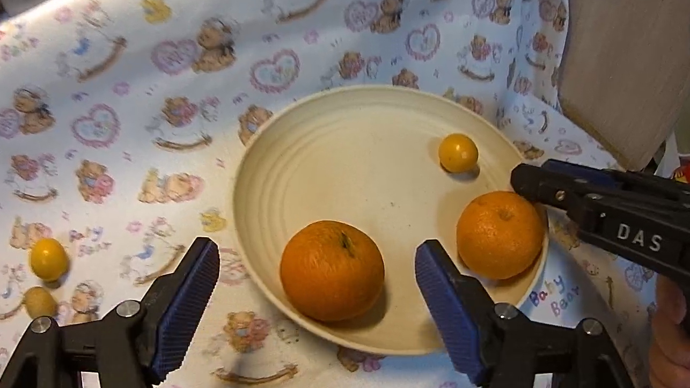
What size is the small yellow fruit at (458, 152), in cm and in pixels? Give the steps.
Real size ≈ 2.6 cm
Edges: (458, 133), (458, 173)
Apparent size = 173 - 133 = 40 px
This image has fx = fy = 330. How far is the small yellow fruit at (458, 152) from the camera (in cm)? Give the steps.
Distance from the camera = focal length × real size / apparent size = 330 × 2.6 / 40 = 21.4 cm
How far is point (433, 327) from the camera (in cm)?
14.2
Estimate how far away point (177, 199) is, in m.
0.211
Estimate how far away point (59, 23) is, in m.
0.132
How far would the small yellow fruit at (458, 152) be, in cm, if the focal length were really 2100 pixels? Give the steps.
Distance from the camera = focal length × real size / apparent size = 2100 × 2.6 / 40 = 136.5 cm
